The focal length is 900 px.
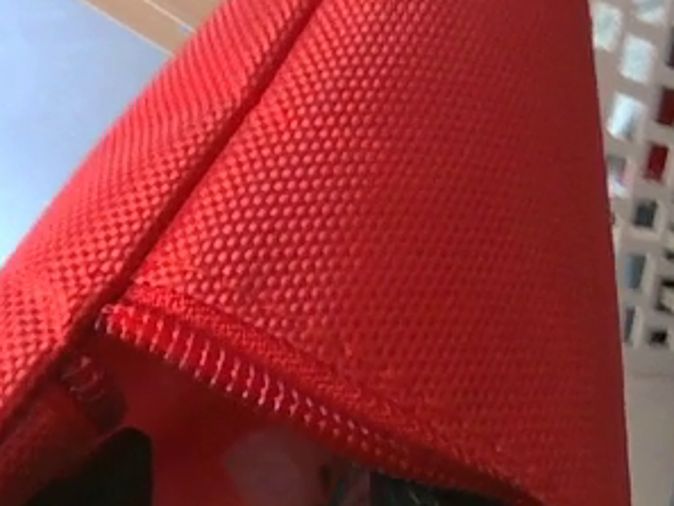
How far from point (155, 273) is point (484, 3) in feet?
0.185

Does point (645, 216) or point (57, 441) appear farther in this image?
point (645, 216)

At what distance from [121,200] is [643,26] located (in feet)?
0.902

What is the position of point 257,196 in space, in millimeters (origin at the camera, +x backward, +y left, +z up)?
(-97, 9, 6)

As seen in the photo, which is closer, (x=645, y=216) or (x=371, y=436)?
(x=371, y=436)

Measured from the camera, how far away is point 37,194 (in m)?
0.600

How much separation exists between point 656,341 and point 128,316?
30.9 centimetres

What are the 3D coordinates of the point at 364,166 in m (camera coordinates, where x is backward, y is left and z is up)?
(-0.102, -0.003, 0.009)

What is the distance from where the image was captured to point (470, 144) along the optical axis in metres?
0.110

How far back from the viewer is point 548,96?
0.122 metres

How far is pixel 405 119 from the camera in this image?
106 millimetres

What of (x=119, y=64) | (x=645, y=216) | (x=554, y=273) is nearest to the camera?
(x=554, y=273)

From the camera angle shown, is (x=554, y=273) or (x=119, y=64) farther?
(x=119, y=64)

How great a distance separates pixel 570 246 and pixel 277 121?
43 millimetres

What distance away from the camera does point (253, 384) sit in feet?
0.300

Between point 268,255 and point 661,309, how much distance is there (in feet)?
0.960

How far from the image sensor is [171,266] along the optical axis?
3.62 inches

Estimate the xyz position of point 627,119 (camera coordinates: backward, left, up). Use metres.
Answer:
(-0.332, -0.105, 0.048)

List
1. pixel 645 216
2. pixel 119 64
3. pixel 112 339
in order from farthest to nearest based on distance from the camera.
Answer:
pixel 119 64
pixel 645 216
pixel 112 339

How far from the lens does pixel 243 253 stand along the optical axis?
9.4 centimetres

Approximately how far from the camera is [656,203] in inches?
13.44

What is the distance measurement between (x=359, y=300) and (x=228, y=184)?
1.9 cm

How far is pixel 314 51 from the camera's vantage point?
0.106 m
